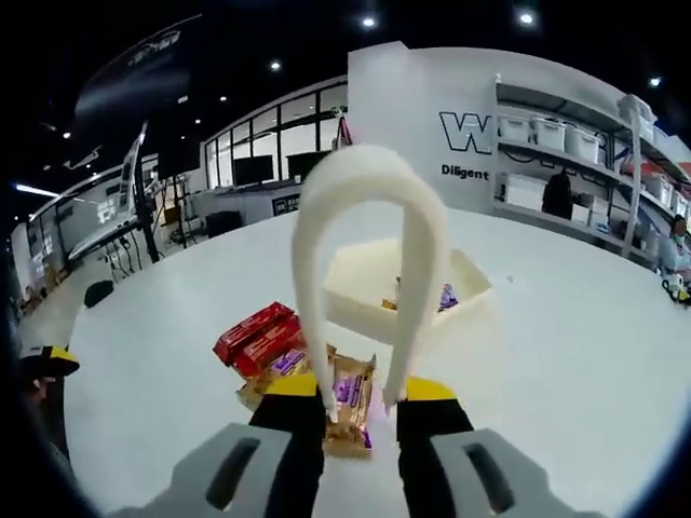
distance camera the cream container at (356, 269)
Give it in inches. 13.1 inches.
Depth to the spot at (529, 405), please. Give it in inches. 5.1 inches.
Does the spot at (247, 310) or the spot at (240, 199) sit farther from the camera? The spot at (240, 199).
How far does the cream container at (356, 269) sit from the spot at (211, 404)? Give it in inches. 10.2 inches.
